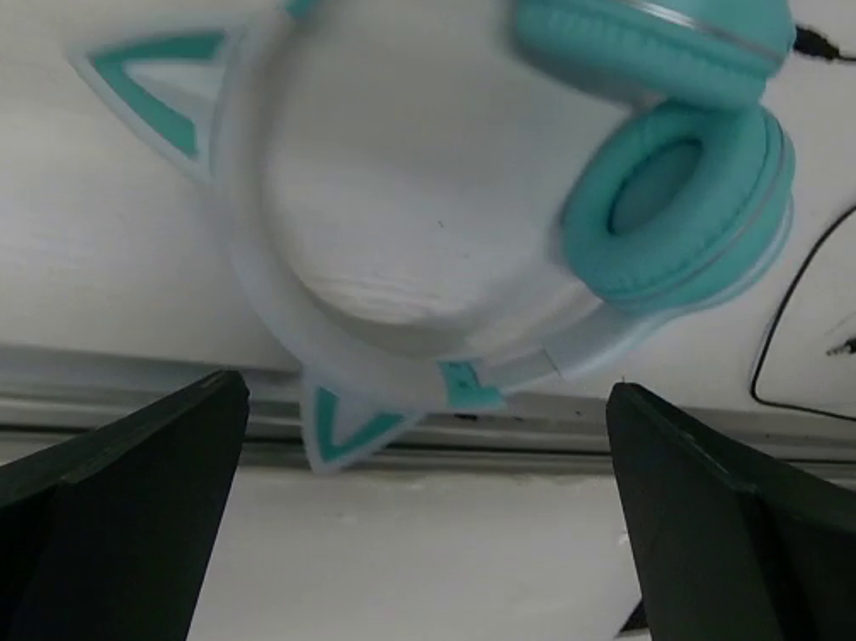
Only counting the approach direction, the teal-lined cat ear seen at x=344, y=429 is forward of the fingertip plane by 5.0 cm.
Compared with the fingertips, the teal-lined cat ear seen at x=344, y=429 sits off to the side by 3.6 cm left.
